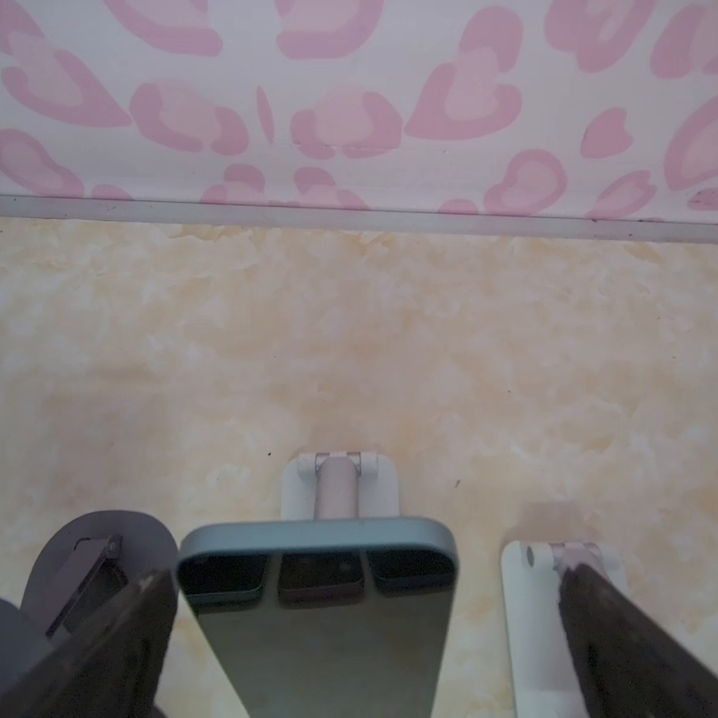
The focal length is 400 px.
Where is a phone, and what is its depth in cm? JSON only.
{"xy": [321, 602], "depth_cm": 10.4}
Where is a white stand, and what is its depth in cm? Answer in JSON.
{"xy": [548, 696], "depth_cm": 19.5}
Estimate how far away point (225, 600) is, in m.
0.103
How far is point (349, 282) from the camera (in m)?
0.288
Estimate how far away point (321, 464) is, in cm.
21.7
